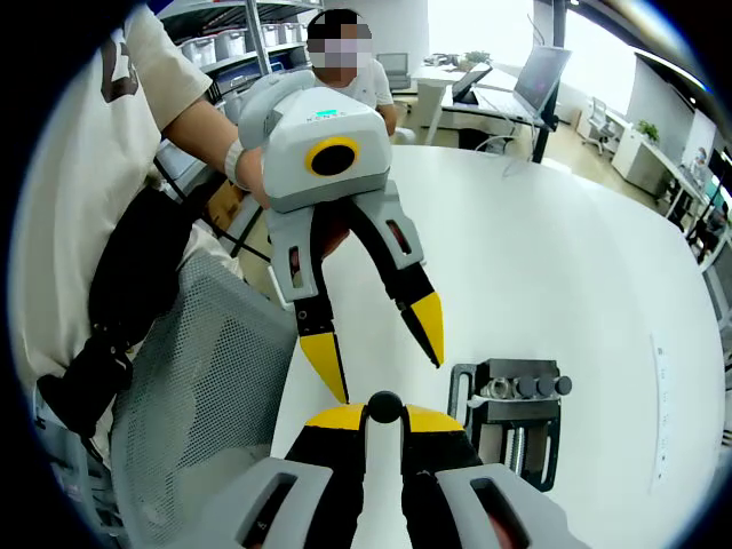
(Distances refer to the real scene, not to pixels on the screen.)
**Question:** Straight-line distance, the spot at pixel (x=455, y=398) to the spot at pixel (x=488, y=353)? Round it.
**Answer:** approx. 6 centimeters

**Question:** Depth check: which is nearer the camera, the spot at pixel (x=488, y=353) or the spot at pixel (x=374, y=220)?
**Answer:** the spot at pixel (x=374, y=220)

**Question:** How far off is the spot at pixel (x=455, y=398) from whoever took this picture? Round it.
**Answer:** approx. 22 centimeters

